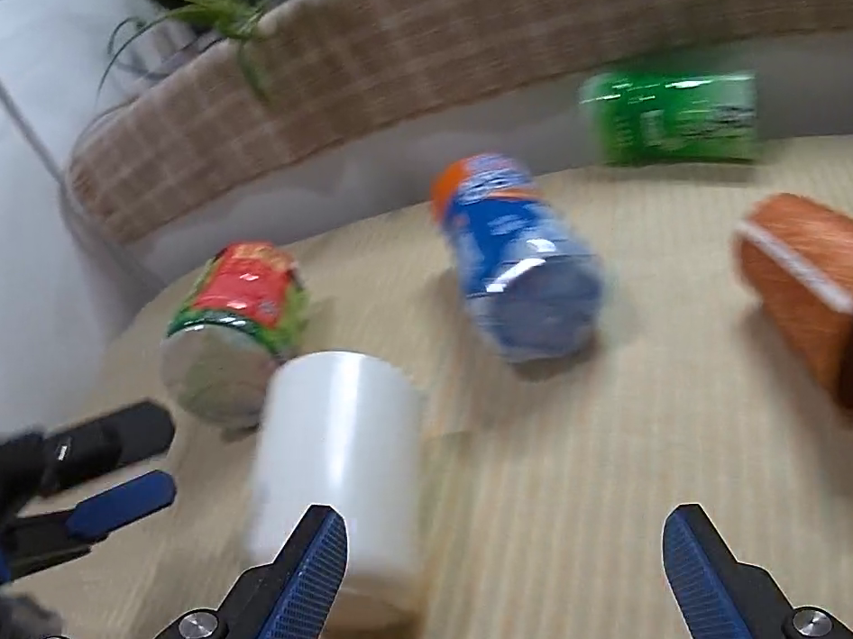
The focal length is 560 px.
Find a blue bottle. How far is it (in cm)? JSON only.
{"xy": [526, 274], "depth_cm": 23.3}
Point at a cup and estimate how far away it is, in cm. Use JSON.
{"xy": [336, 463], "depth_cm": 18.9}
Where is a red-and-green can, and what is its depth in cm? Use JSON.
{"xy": [237, 328], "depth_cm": 27.2}
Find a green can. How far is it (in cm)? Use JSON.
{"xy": [670, 119], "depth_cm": 31.7}
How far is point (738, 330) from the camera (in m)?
0.246
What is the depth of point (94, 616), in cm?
26.0
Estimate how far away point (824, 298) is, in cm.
17.0
